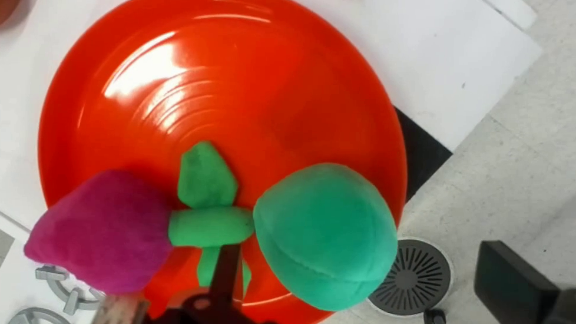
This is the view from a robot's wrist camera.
The orange plate located at column 232, row 72 stays put; if you carried the green plushie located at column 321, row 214 there, would you move it right or left across the image? -> Left
Is the green plushie less than 30 mm wide? -> No
Considering only the vertical axis of the image, is the orange plate located at column 232, row 72 down or up from the green plushie? -> Up
